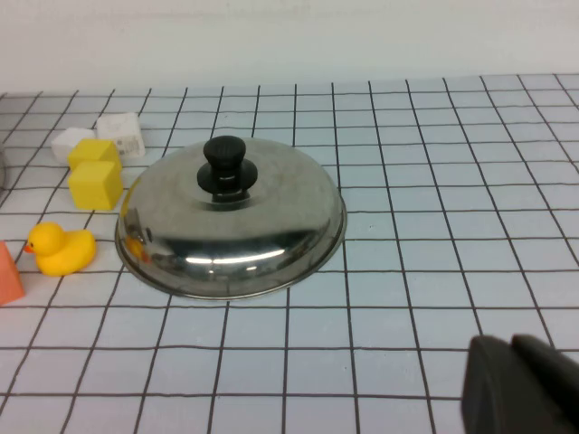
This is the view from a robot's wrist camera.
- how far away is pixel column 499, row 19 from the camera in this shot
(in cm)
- 67.4 centimeters
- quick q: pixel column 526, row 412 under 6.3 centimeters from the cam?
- no
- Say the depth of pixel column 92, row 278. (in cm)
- 45.8 centimeters
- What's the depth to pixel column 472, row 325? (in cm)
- 41.3 centimeters
